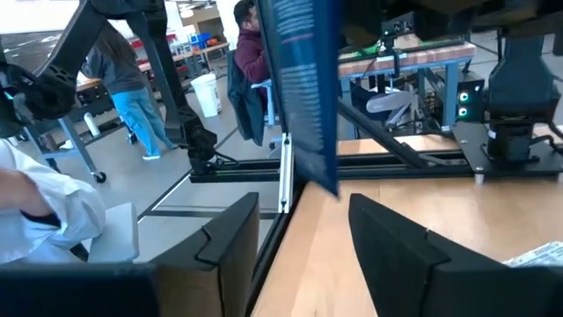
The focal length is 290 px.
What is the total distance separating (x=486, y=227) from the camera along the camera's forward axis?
0.377 meters

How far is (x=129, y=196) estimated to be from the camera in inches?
103.64

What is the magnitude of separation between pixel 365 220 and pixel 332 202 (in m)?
0.422

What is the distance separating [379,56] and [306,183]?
125.3cm

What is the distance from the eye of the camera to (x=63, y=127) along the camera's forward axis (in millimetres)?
2726

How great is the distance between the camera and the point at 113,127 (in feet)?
11.102

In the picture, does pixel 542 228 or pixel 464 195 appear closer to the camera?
pixel 542 228

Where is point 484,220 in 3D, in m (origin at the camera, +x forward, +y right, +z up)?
(0.389, 0.280, -0.087)

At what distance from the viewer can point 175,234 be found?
1.941 metres

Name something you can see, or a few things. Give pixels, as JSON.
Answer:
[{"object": "dark navy tube", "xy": [303, 88]}]

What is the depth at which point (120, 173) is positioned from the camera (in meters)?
3.267

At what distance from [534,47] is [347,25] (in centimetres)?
39.2

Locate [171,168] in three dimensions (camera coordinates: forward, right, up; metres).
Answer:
(3.054, -1.167, -0.124)

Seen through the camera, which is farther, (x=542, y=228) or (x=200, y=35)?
(x=200, y=35)

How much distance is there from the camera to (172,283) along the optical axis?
0.125 feet

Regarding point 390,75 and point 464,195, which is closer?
point 464,195

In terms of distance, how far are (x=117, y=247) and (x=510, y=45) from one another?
0.735 metres

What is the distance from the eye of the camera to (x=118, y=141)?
444.1 cm
